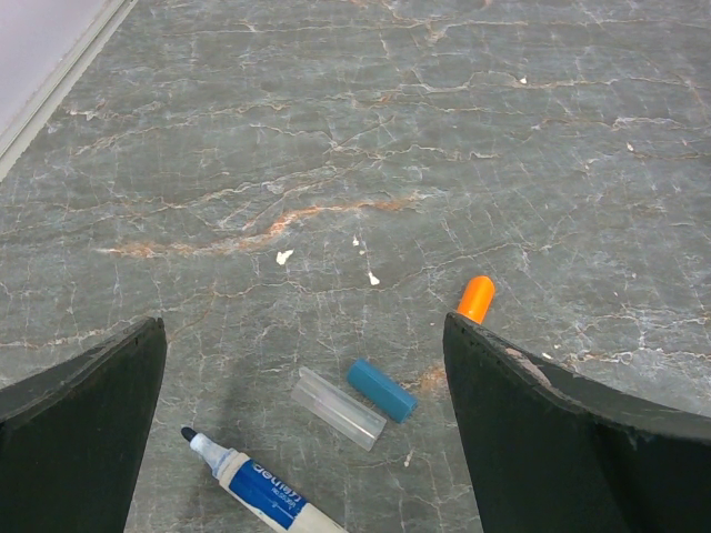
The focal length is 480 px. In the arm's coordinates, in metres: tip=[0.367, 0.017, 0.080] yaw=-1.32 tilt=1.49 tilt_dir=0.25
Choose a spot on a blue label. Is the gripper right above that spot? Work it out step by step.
Blue label: pixel (261, 489)
Going straight down, the gripper lands at: (312, 397)
Error right in the picture ≈ -0.019 m
Error up in the picture ≈ -0.035 m
Picture right, in the arm's axes = (cos(yaw), sin(yaw)) = (cos(-1.32), sin(-1.32)) = (0.248, -0.969)
Picture up, in the arm's axes = (-sin(yaw), cos(yaw)) = (0.969, 0.248)
Move = error right × picture right + error up × picture up = -0.019 × (0.248, -0.969) + (-0.035) × (0.969, 0.248) = (-0.039, 0.010) m
Goal = tip + move = (0.367, 0.017) + (-0.039, 0.010) = (0.328, 0.027) m
Distance to move = √((-0.039)² + 0.010²) = 0.040 m
Lined up (within 0.02 m)? 0.040 ≥ 0.02, so no
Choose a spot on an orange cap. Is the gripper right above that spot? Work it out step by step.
Orange cap: pixel (480, 289)
Going straight down, the gripper lands at: (312, 397)
Error right in the picture ≈ 0.078 m
Error up in the picture ≈ 0.048 m
Picture right, in the arm's axes = (cos(yaw), sin(yaw)) = (cos(-1.32), sin(-1.32)) = (0.248, -0.969)
Picture up, in the arm's axes = (-sin(yaw), cos(yaw)) = (0.969, 0.248)
Move = error right × picture right + error up × picture up = 0.078 × (0.248, -0.969) + 0.048 × (0.969, 0.248) = (0.066, -0.064) m
Goal = tip + move = (0.367, 0.017) + (0.066, -0.064) = (0.433, -0.047) m
Distance to move = √(0.066² + (-0.064)²) = 0.092 m
Lined up (within 0.02 m)? 0.092 ≥ 0.02, so no
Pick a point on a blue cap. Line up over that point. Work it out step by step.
Blue cap: pixel (376, 385)
Going straight down, the gripper lands at: (312, 397)
Error right in the picture ≈ 0.026 m
Error up in the picture ≈ 0.005 m
Picture right, in the arm's axes = (cos(yaw), sin(yaw)) = (cos(-1.32), sin(-1.32)) = (0.248, -0.969)
Picture up, in the arm's axes = (-sin(yaw), cos(yaw)) = (0.969, 0.248)
Move = error right × picture right + error up × picture up = 0.026 × (0.248, -0.969) + 0.005 × (0.969, 0.248) = (0.011, -0.024) m
Goal = tip + move = (0.367, 0.017) + (0.011, -0.024) = (0.378, -0.007) m
Distance to move = √(0.011² + (-0.024)²) = 0.026 m
Lined up to begin with (within 0.02 m)? 0.026 ≥ 0.02, so no
